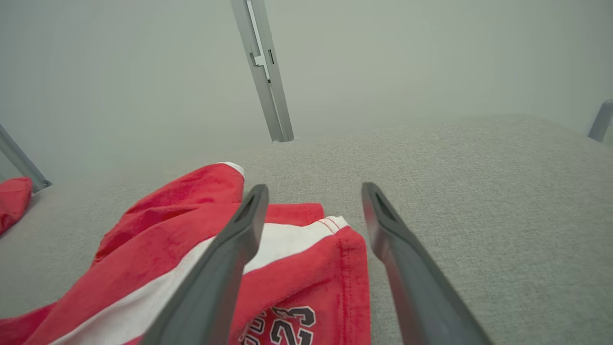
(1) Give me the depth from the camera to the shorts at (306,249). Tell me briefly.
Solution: Close to 6.6 in.
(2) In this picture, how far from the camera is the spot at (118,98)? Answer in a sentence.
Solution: The camera is 28.5 in from the spot at (118,98).
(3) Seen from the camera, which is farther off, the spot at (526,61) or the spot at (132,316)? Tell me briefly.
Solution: Farther: the spot at (526,61)
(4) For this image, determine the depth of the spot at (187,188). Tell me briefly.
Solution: Approximately 9.9 in.
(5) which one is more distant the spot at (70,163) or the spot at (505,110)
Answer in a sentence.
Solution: The spot at (70,163) is farther.
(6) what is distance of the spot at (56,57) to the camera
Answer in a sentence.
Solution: That's 26.0 in.
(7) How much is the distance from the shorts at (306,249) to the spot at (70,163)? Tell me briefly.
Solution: Estimated: 45.4 in.
